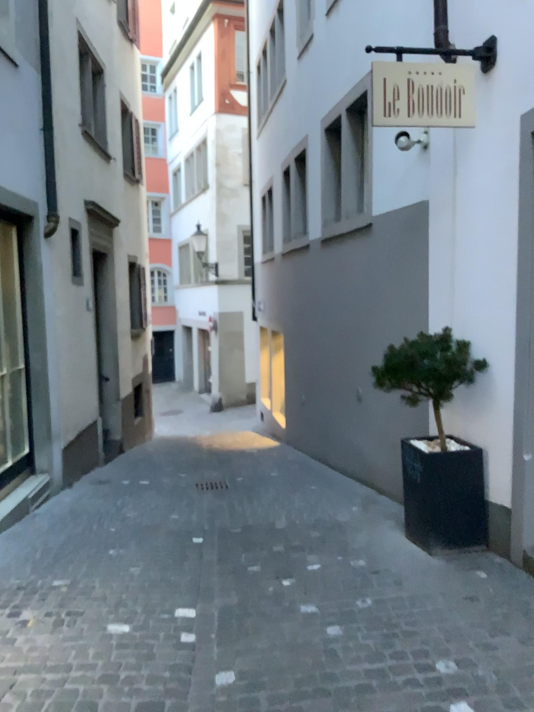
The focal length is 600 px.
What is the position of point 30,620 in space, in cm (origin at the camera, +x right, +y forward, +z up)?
(-122, 311, -142)

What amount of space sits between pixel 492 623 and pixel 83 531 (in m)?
3.15

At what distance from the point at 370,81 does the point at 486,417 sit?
2.35 meters

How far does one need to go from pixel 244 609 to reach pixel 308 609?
0.35 m

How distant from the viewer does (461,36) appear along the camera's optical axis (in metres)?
4.17

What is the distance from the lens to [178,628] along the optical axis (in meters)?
3.05

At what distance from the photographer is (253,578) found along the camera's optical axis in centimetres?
375

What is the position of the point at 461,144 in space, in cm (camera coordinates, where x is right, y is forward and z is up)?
(140, 428, 146)

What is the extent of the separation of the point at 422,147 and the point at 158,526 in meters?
3.56

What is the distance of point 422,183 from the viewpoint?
4.39 m

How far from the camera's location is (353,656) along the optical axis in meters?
2.69

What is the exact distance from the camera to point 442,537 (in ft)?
13.3

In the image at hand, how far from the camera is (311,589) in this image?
352 centimetres

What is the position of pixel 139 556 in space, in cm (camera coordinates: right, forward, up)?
(-89, 420, -146)

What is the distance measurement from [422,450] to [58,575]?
2.58 m

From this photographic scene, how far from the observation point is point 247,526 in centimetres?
497

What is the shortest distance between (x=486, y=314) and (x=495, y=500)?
4.10ft

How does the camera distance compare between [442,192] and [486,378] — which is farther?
[442,192]

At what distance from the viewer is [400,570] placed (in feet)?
12.3
